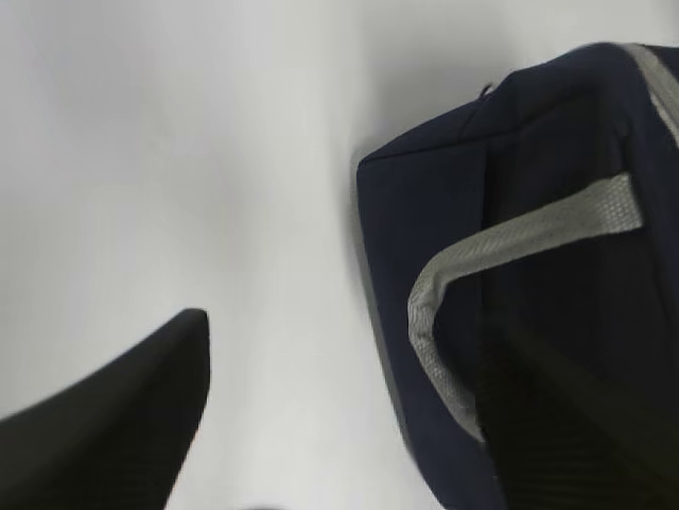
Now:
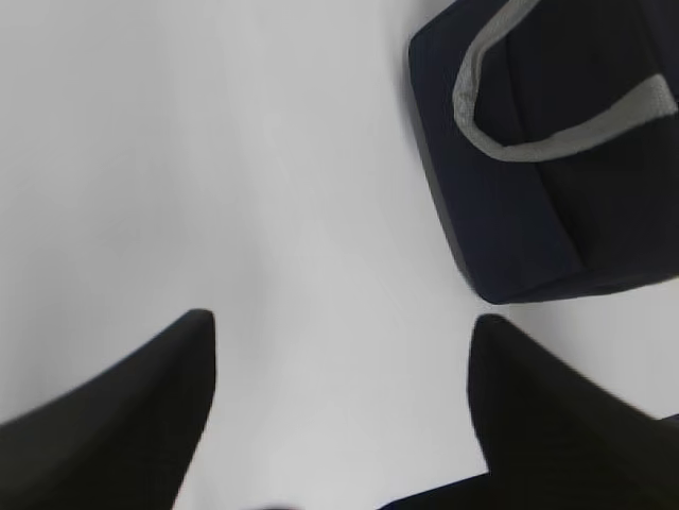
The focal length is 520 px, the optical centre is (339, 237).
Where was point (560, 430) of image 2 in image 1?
on the gripper
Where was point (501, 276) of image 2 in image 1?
[458, 488]
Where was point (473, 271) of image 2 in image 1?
[427, 460]
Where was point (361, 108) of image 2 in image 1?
[296, 248]
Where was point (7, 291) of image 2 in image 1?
out of view
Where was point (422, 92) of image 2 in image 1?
[373, 235]
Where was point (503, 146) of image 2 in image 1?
[469, 376]
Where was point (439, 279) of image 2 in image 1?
[387, 466]
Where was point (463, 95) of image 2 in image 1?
[423, 306]
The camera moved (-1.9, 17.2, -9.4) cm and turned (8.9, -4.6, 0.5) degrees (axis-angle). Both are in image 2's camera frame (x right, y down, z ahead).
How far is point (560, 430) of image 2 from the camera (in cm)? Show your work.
Match in image 1: it moves with the camera, so can't triangulate
Estimated depth ~ 8.2 cm
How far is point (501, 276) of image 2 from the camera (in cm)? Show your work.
Match in image 1: (458, 488)
Lens distortion: small
With the camera's turn undone = (458, 488) rotated by (-8.9, 4.6, -0.5) degrees = (520, 603)
Disparity in y = 603 - 276 = 327 px
Pixels from centre = 603 - 237 = 366 px
Depth = (focal length * move down - pixels from centre * move ahead) / disparity = (520 * 17.2 - 366 * (-9.4)) / 327 = (8944 - (-3440.4)) / 327 = 12384.4 / 327 = 37.9 cm
